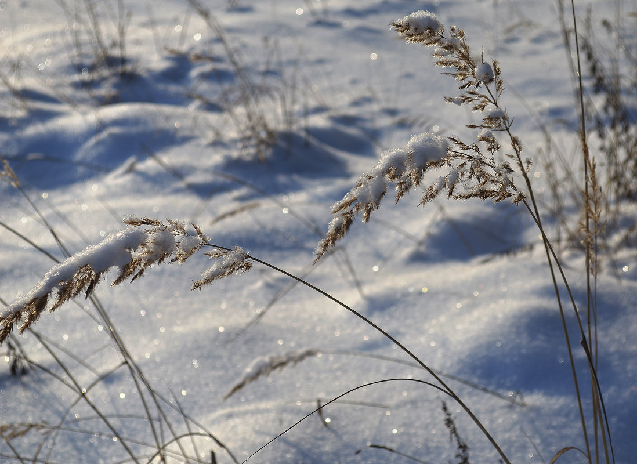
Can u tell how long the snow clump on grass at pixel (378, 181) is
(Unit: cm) Approximately 12.1cm.
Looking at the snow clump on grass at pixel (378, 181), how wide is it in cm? Approximately 2.8cm.
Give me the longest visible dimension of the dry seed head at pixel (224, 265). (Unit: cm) Approximately 4.4cm.
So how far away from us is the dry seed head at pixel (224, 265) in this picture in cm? Approximately 44.4cm.
